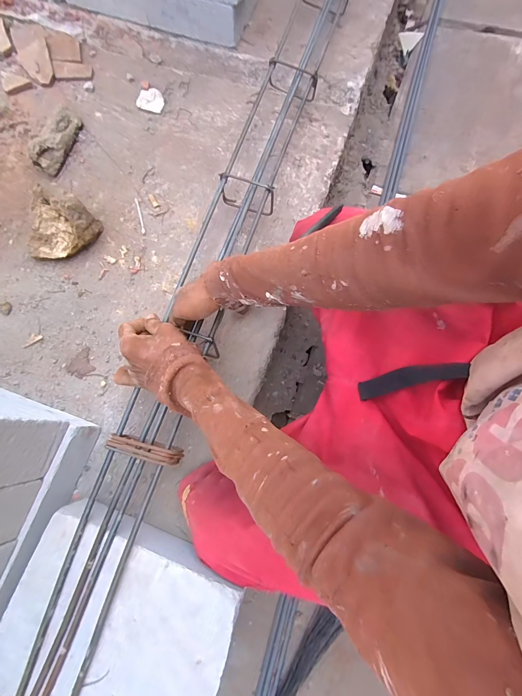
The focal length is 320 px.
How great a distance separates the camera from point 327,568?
0.226m

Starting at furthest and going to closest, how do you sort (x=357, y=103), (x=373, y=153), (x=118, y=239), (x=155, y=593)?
1. (x=373, y=153)
2. (x=357, y=103)
3. (x=118, y=239)
4. (x=155, y=593)

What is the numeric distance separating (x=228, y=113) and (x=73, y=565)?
0.802m

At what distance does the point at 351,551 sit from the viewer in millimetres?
225

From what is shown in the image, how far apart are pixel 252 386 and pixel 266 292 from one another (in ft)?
0.696

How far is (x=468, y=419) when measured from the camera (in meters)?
0.322

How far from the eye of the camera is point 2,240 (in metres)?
0.581

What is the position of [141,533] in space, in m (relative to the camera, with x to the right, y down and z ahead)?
(-0.159, 0.247, 0.419)

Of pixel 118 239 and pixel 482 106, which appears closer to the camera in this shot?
pixel 118 239

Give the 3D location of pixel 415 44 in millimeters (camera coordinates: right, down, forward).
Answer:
(447, -881, 915)

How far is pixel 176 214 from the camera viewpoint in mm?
588

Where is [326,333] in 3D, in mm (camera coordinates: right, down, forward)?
(100, -22, 479)

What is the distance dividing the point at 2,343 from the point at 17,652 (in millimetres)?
425

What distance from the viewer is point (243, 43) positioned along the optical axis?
2.250 feet

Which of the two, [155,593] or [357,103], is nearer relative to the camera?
[155,593]

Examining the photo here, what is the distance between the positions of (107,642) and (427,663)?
37.8cm

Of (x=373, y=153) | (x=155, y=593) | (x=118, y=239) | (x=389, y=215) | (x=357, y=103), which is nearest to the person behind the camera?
(x=389, y=215)

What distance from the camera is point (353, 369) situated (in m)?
0.435

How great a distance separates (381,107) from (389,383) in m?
0.870

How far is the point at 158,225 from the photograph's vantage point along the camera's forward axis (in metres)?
0.581

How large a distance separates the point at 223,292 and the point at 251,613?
60.2 centimetres

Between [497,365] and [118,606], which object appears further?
[118,606]

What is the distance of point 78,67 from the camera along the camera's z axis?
0.665 metres
